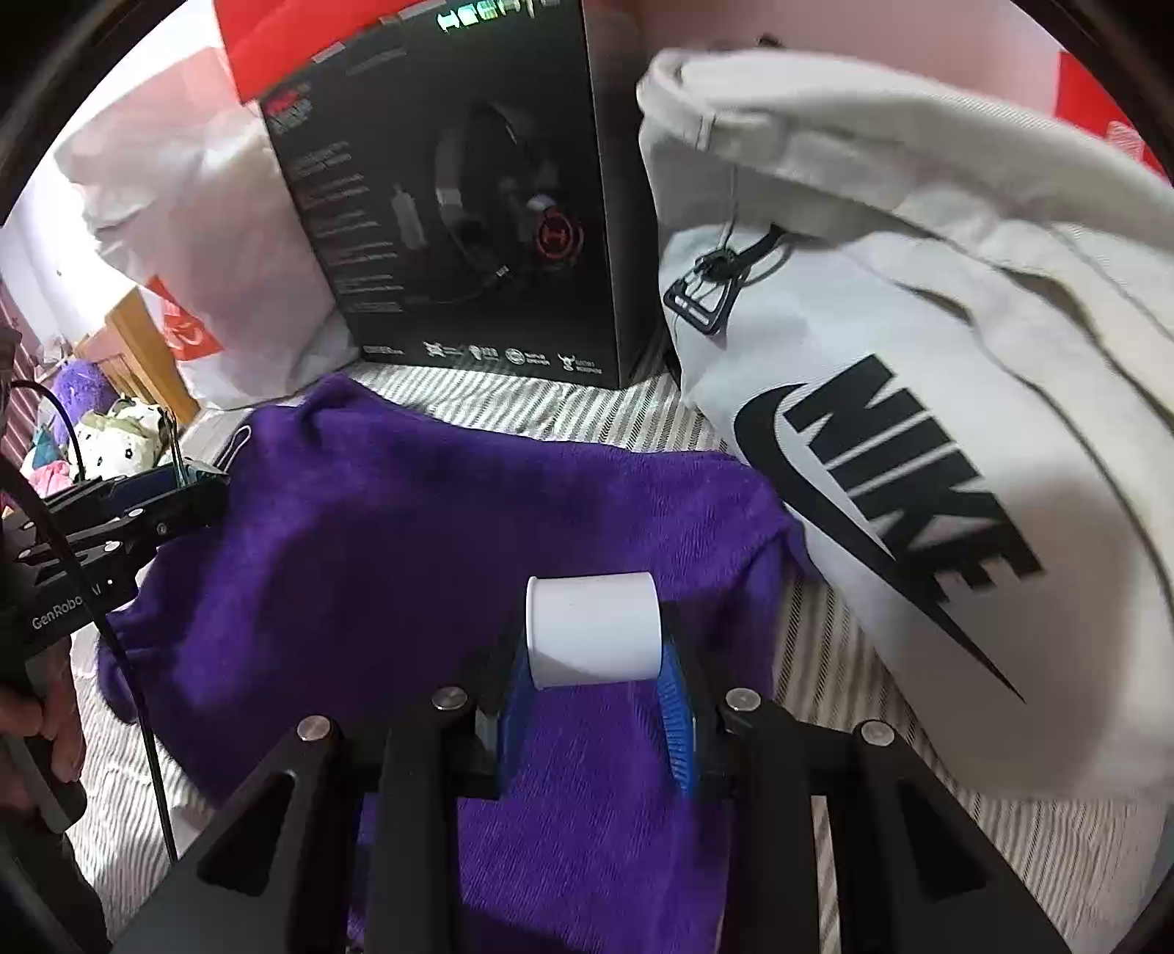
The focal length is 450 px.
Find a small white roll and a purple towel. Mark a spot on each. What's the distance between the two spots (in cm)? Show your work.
Small white roll: pixel (593, 630), depth ≈ 10.1 cm
Purple towel: pixel (381, 538), depth ≈ 21.1 cm
Gap in the image plane ≈ 10.9 cm
Depth gap = 21.1 − 10.1 = 11.0 cm
Straight-line distance = √(gap in the image plane² + depth gap²) = √(10.9² + 11.0²) = 15.5 cm
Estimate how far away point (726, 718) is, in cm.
7.1
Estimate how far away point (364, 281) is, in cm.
24.3
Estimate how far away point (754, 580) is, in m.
0.149
